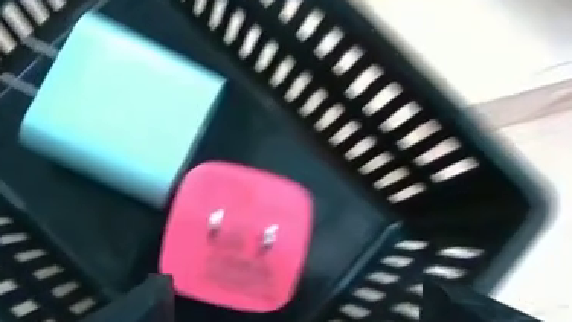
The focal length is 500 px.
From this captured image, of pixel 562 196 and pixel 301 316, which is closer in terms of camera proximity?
pixel 301 316

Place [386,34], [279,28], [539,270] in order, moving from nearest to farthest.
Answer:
[386,34] < [279,28] < [539,270]

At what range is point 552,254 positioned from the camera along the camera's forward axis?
0.618 ft

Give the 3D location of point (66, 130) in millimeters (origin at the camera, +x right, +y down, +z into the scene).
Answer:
(-62, -9, 137)

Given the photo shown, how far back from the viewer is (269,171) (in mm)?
172

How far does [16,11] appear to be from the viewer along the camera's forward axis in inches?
6.18

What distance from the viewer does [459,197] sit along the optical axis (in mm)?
145

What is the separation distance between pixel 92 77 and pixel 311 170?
7.8 centimetres

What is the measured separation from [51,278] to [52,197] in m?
0.033

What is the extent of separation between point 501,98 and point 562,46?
0.117 ft

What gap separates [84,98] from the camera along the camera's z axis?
5.52 inches

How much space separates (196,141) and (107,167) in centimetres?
2.7

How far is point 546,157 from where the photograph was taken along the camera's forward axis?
0.196 m

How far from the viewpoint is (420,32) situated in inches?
7.80

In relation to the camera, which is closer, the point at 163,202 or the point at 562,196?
the point at 163,202

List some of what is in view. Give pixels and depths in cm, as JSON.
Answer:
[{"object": "pink block", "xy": [238, 237], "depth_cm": 12.9}, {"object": "pale teal block", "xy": [122, 106], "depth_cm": 14.2}, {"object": "small black slotted basket", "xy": [496, 193], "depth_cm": 13.2}]

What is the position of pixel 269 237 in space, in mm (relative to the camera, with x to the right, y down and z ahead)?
(-5, 20, 130)

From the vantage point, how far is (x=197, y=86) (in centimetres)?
14.8
